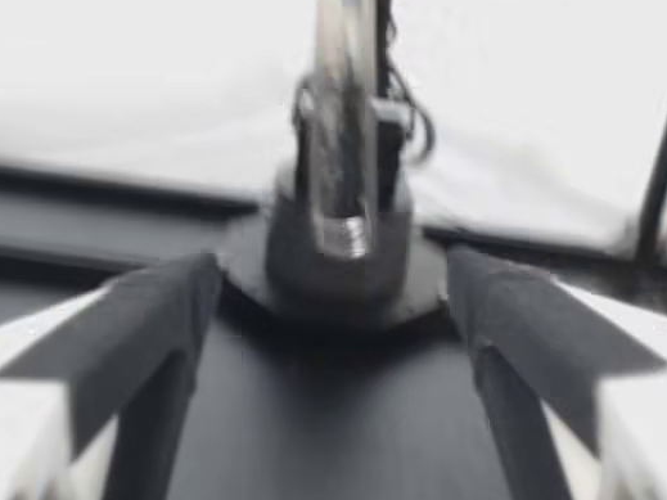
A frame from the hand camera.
<question>What's the range from the camera to point (122,5) (m)? A rough figure will do. Number only.</question>
<answer>0.88</answer>
<question>How far is point (391,113) from me, looking through this camera (m)? A rough figure will do. Number only.</question>
<answer>0.58</answer>
<question>What's the 3D distance point (545,73) to point (152,0) (m)? A rough figure will do. Number only.</question>
<answer>0.43</answer>
<question>How much distance separates the camera from point (513,3) (m)? A rough figure will do. Number only.</question>
<answer>0.86</answer>
<question>What distance separates point (471,8) from the camera (m)? A rough figure will do. Number only.</question>
<answer>0.87</answer>
<question>What's the camera's distance to point (152,0) (m)? A rough figure will do. Number only.</question>
<answer>0.88</answer>
